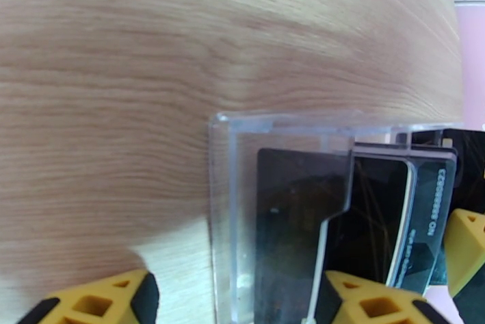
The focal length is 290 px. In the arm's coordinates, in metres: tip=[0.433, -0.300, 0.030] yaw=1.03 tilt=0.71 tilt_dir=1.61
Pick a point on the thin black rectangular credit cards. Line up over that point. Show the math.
Thin black rectangular credit cards: pixel (291, 218)
Where the gripper would land: (207, 262)
Gap right in the picture: about 0.020 m
Gap up in the picture: about 0.021 m
Picture right, in the arm's axes = (cos(yaw), sin(yaw)) = (cos(1.03), sin(1.03)) = (0.515, 0.857)
Picture up, in the arm's axes = (-sin(yaw), cos(yaw)) = (-0.857, 0.515)
Move = gap right * picture right + gap up * picture up = 0.020 * (0.515, 0.857) + 0.021 * (-0.857, 0.515) = (-0.008, 0.028) m
Target = tip + move = (0.433, -0.300) + (-0.008, 0.028) = (0.425, -0.272) m
Distance to move = sqrt((-0.008)^2 + 0.028^2) = 0.029 m
Lined up to begin with (within 0.02 m)? 0.029 >= 0.02, so no
